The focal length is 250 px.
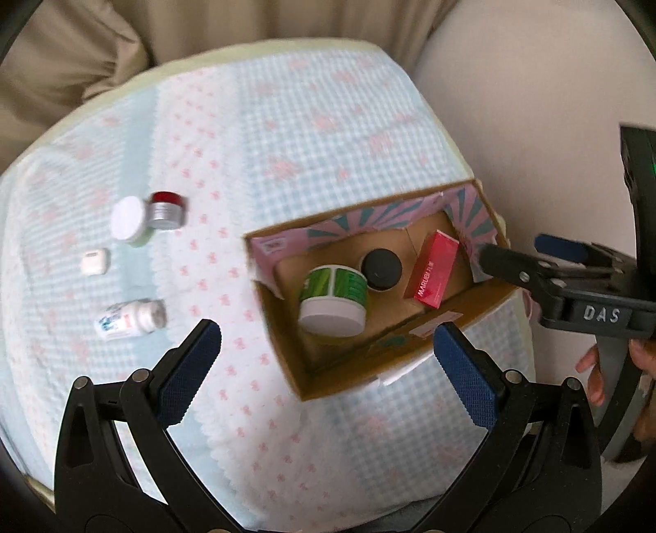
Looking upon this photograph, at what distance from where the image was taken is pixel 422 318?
0.32 meters

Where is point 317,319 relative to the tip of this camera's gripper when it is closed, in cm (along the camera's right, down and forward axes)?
(-1.0, 2.6, 11.2)

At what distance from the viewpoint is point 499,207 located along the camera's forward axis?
0.56 metres

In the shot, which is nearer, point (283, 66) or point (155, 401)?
point (155, 401)

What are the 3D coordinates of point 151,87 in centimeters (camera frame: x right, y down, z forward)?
(-43.2, -41.5, 39.8)

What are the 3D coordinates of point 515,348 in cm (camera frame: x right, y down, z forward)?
(33.1, 16.2, 33.3)

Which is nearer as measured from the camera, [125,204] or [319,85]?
[125,204]

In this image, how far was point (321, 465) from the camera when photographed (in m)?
0.26

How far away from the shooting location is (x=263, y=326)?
30.1 cm

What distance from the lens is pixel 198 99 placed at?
392mm

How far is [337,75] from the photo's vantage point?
1.434 feet

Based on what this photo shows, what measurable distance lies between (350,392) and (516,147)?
640 mm

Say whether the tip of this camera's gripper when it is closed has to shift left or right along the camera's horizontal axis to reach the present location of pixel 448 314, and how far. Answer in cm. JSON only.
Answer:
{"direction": "right", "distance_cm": 15.2}

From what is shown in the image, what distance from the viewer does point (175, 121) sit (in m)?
0.37

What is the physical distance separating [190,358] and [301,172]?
31.7 cm

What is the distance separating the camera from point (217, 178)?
13.40 inches

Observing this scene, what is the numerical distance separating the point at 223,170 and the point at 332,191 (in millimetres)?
169

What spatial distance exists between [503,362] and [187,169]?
618mm

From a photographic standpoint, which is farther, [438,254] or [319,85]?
[319,85]

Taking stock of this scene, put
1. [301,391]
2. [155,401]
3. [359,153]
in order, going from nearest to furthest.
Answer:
1. [155,401]
2. [301,391]
3. [359,153]

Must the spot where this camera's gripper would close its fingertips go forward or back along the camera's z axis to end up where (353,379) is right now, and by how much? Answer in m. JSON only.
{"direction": "forward", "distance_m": 0.095}

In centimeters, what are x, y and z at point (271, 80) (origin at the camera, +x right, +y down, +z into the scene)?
(-11.5, -36.1, 41.8)

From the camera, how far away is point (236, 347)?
0.29 meters

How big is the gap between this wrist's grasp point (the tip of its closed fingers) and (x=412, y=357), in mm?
144

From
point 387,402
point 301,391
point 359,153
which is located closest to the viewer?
point 301,391

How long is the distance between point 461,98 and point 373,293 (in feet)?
2.09

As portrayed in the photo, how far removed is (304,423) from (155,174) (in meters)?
0.44
